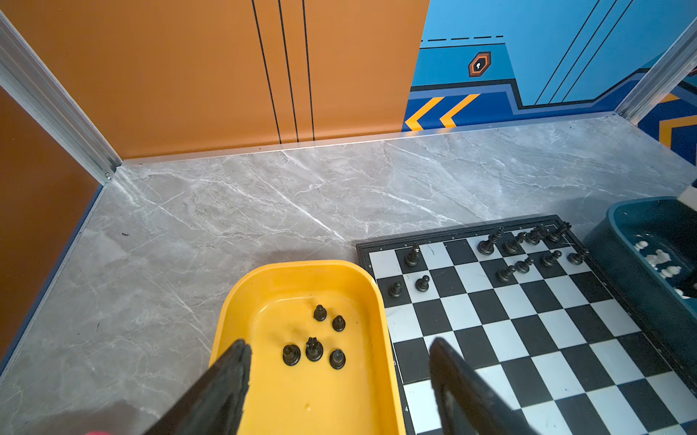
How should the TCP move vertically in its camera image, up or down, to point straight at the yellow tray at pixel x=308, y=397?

down

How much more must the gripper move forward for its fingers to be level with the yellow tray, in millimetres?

approximately 85 millimeters

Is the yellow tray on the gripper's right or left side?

left

